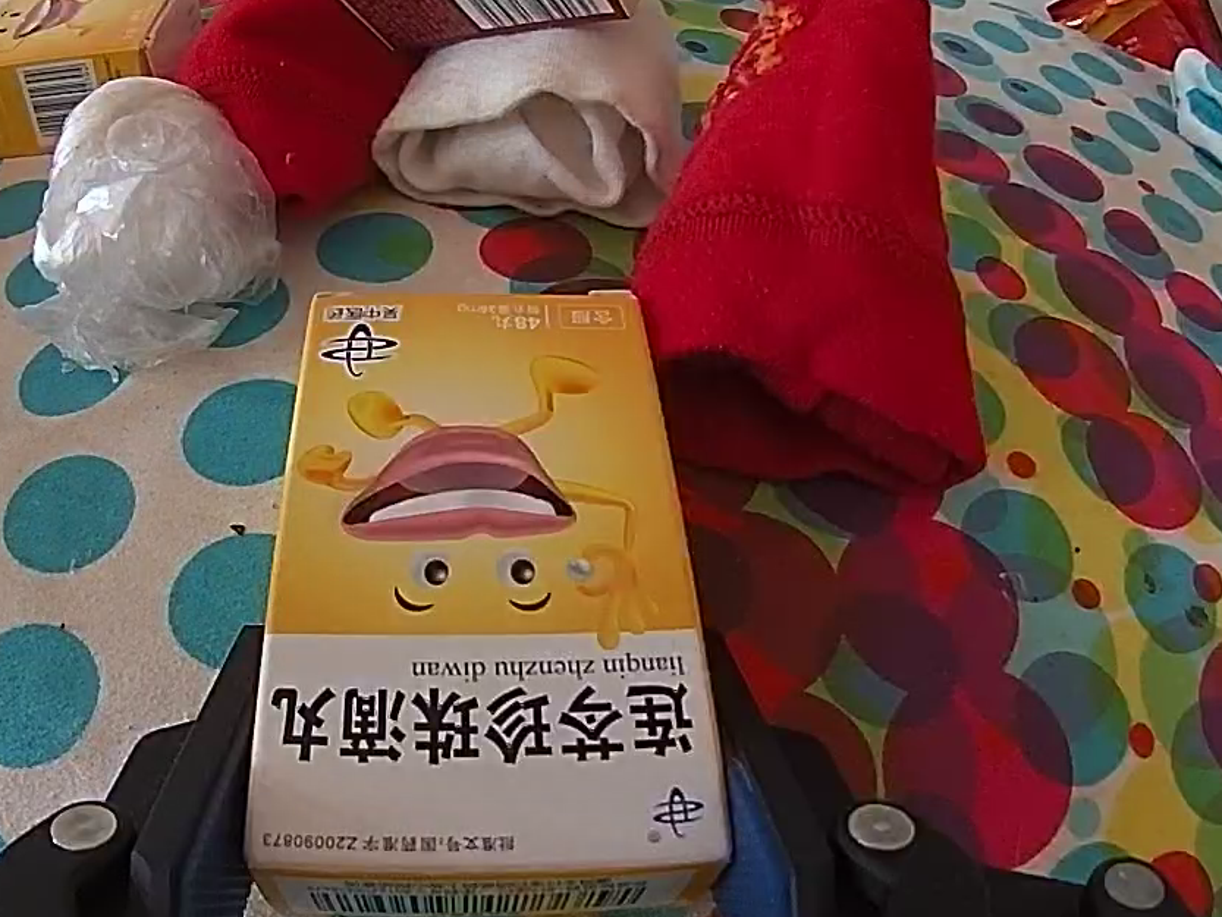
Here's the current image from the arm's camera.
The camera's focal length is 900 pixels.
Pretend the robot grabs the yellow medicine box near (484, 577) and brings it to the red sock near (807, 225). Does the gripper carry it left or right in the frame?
right

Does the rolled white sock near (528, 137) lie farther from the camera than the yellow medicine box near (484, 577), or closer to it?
farther

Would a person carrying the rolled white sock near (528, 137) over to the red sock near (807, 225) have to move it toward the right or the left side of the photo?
right

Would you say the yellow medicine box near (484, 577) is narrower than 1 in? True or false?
false

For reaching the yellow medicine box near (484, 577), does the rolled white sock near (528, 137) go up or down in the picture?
down

